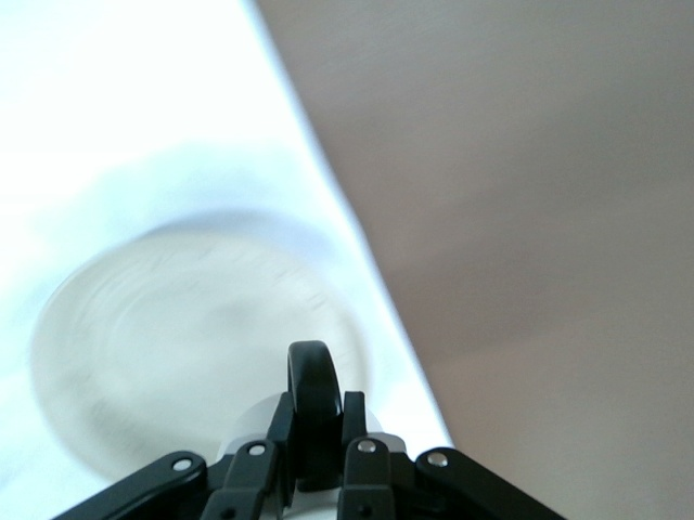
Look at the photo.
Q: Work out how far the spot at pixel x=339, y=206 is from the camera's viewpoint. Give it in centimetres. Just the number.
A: 28
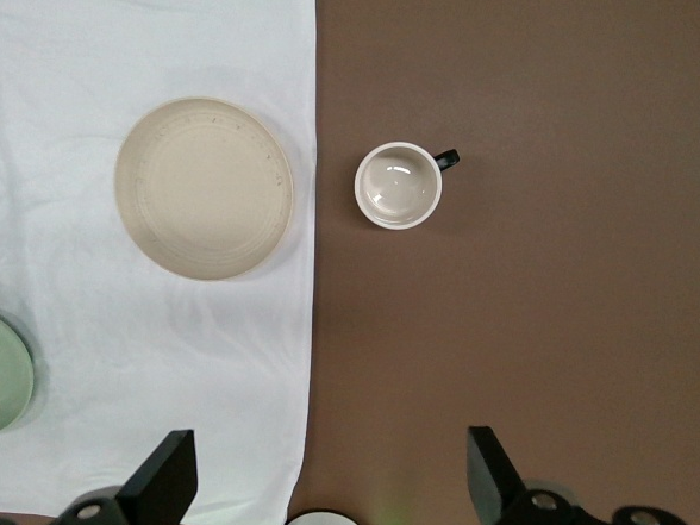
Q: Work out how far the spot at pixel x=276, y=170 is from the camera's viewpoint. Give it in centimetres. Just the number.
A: 59
